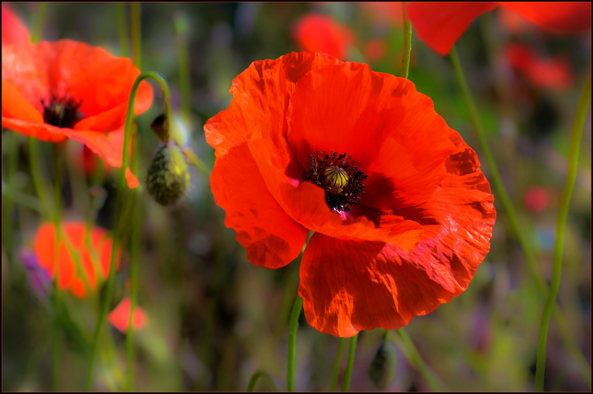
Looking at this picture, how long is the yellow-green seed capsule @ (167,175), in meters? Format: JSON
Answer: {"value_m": 0.018}
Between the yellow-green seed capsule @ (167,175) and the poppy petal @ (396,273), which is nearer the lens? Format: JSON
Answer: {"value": "poppy petal"}
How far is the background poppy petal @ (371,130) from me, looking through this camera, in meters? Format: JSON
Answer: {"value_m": 0.156}
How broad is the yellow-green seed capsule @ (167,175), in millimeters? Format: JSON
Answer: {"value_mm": 12}
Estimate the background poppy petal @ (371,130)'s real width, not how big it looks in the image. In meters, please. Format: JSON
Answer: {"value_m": 0.045}
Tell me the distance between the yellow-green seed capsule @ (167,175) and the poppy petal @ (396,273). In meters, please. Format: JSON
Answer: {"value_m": 0.069}
